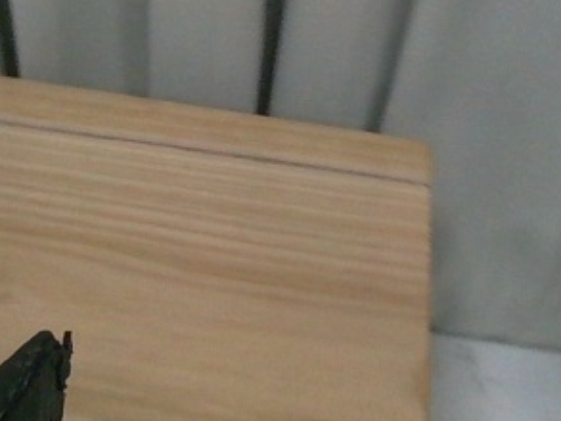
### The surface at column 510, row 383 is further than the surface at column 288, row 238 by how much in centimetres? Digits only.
24.2

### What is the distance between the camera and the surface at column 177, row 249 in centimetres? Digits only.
32.8

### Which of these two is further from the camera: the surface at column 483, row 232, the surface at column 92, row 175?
surface at column 483, row 232

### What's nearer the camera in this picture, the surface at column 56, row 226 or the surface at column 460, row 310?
surface at column 56, row 226

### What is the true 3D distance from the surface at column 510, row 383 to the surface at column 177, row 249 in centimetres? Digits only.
35.4

